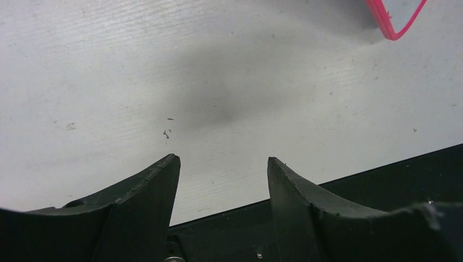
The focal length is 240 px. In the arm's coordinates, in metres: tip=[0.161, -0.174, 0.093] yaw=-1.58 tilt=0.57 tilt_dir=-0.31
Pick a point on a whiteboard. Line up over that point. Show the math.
Whiteboard: at (229, 109)
Spot straight below the gripper: (209, 121)
Offset right in the image ~ 0.019 m
Offset up in the image ~ 0.011 m
Image right, in the arm's axes = (cos(yaw), sin(yaw)) = (cos(-1.58), sin(-1.58)) = (-0.009, -1.000)
Image up, in the arm's axes = (-sin(yaw), cos(yaw)) = (1.000, -0.009)
Move = offset right * image right + offset up * image up = 0.019 * (-0.009, -1.000) + 0.011 * (1.000, -0.009) = (0.011, -0.019) m
Goal = tip + move = (0.161, -0.174) + (0.011, -0.019) = (0.172, -0.193) m
Length of the move = sqrt(0.011**2 + (-0.019)**2) = 0.022 m
Lined up before the move (within 0.02 m)? 0.022 >= 0.02, so no
